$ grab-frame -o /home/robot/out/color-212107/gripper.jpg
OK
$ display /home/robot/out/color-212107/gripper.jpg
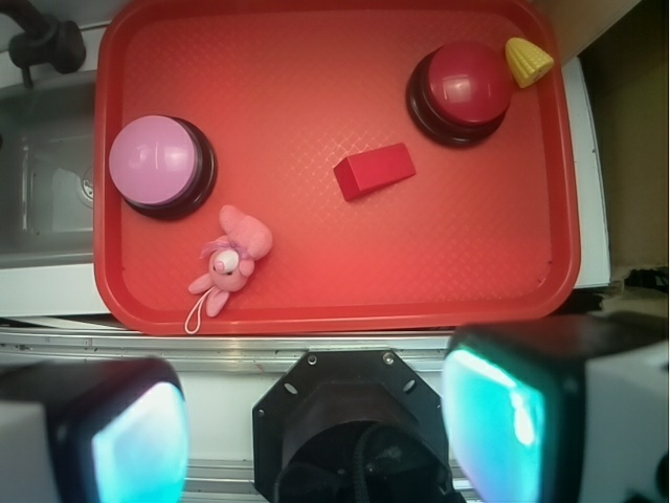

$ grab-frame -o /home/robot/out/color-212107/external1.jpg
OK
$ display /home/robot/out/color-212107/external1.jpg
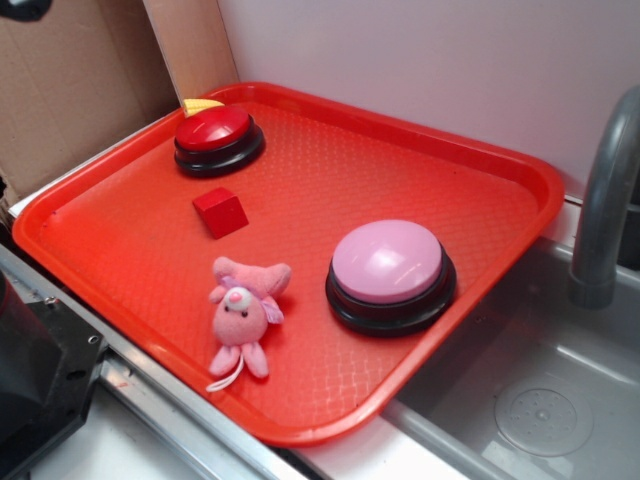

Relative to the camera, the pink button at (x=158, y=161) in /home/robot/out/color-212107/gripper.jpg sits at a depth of 26.1 centimetres.
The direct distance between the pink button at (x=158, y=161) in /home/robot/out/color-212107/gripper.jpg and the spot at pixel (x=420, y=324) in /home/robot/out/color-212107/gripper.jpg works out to 24.4 centimetres.
